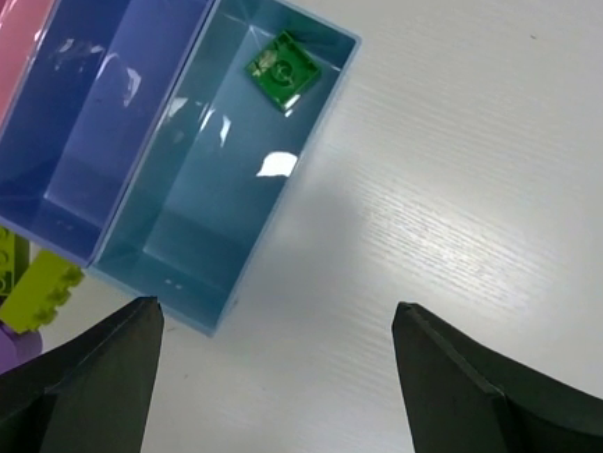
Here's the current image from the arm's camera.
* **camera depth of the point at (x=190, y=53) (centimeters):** 27.4
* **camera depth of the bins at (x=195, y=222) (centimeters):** 34.6
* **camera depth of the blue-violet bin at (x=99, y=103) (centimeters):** 34.5
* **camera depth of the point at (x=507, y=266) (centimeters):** 34.2
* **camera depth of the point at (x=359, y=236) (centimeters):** 34.5
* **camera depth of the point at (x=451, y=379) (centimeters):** 10.2
